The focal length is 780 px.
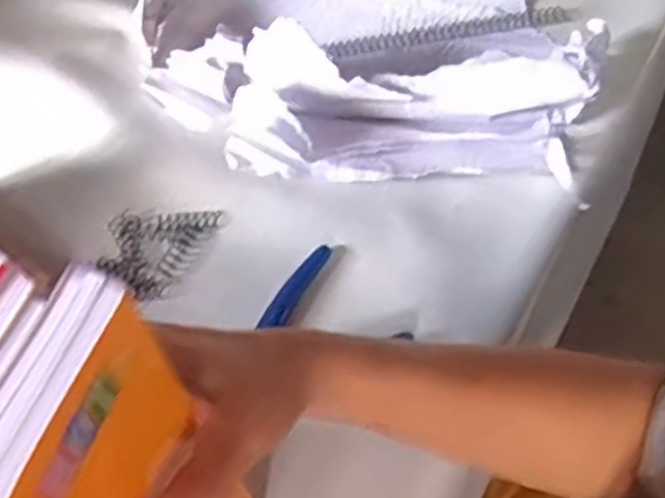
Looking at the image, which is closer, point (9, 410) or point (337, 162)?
point (9, 410)

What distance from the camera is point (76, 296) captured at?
209 millimetres

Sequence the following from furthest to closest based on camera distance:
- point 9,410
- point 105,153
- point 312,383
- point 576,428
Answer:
1. point 105,153
2. point 576,428
3. point 312,383
4. point 9,410

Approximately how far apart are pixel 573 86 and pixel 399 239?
0.496ft

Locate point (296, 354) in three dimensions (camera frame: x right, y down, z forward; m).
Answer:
(-0.015, 0.044, 0.326)

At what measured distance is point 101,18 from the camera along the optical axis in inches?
24.69

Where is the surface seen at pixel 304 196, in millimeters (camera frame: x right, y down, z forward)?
(-18, -35, 511)

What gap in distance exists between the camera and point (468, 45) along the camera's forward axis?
583mm

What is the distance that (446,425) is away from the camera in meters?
0.36

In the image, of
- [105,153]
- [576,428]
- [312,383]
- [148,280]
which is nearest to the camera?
[312,383]

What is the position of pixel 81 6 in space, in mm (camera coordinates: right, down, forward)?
(-207, -200, 634)

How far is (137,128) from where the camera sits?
549mm

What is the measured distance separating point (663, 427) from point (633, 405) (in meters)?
0.02

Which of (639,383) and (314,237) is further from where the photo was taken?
(314,237)

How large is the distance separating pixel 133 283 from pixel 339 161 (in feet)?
0.51

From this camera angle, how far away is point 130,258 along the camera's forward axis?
1.647ft

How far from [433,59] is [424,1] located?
4.9 centimetres

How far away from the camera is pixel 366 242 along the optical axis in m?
0.50

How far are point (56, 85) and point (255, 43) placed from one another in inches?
6.59

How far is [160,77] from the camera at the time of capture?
0.53 metres

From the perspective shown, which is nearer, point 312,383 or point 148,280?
point 312,383

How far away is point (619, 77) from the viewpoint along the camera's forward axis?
1.879ft

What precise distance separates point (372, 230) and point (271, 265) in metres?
0.07
